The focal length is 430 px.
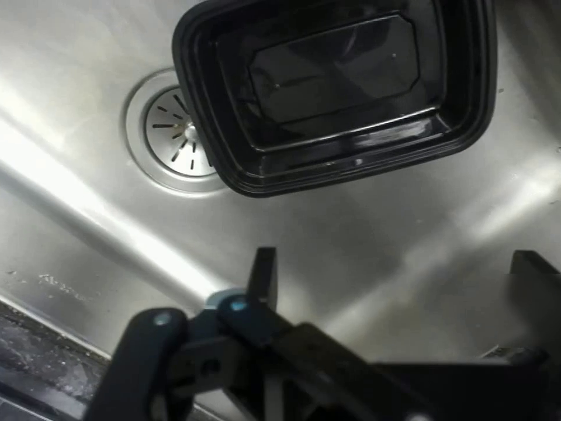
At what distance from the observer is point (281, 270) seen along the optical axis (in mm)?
446

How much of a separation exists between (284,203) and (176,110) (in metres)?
0.126

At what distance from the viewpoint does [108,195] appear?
40.7 cm

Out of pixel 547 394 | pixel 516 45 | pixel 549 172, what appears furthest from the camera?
pixel 549 172

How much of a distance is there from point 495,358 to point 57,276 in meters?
0.358

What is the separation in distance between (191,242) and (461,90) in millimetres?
280

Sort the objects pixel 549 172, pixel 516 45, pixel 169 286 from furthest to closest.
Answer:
pixel 169 286
pixel 549 172
pixel 516 45

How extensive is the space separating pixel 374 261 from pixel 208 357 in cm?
34.5

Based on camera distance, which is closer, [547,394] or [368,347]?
[547,394]

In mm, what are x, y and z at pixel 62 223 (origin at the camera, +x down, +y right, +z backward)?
(12, -189, -393)

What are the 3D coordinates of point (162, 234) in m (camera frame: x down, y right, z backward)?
(0.024, -0.114, -0.426)

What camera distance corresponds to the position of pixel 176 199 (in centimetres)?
40.8

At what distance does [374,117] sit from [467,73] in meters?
0.081

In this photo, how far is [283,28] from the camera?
1.085 ft

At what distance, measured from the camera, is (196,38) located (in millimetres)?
307

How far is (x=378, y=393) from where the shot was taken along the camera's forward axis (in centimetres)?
7.4

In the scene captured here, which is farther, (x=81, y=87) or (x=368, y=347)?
(x=368, y=347)

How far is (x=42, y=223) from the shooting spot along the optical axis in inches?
15.00

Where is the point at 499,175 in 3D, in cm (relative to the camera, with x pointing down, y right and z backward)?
(-3.3, 20.4, -38.5)

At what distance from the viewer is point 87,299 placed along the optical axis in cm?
37.4

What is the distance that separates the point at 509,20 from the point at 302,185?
0.202 m

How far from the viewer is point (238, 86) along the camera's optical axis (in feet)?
1.155
